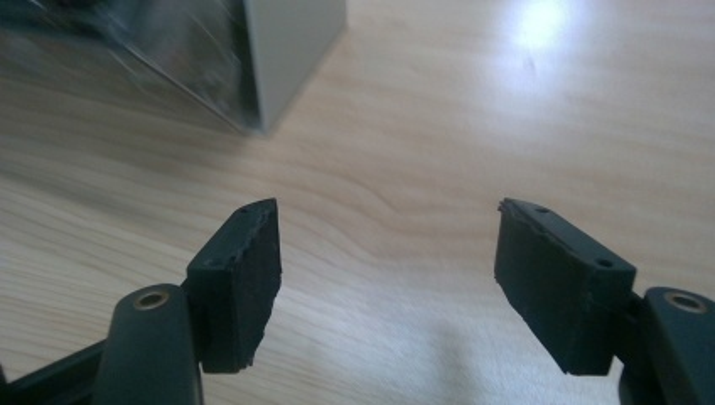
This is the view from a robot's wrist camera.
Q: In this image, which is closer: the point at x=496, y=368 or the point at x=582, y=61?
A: the point at x=496, y=368
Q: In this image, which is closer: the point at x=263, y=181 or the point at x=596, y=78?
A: the point at x=263, y=181
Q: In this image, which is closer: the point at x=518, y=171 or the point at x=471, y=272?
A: the point at x=471, y=272
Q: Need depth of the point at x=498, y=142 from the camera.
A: 194mm
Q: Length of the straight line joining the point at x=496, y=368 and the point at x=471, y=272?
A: 37mm
